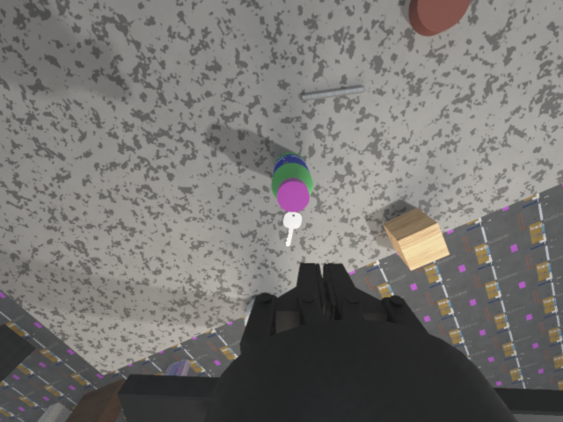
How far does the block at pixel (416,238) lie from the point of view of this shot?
31 cm

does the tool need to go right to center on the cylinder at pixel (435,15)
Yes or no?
yes

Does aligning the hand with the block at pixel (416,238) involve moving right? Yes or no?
yes

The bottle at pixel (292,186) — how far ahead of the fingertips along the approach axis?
12 cm

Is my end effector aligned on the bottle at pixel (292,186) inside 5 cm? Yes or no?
yes

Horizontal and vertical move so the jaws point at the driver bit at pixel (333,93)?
right 3 cm; up 10 cm

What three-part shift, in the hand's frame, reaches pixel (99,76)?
left 24 cm; up 12 cm; forward 22 cm

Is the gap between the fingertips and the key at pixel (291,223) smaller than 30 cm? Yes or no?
yes

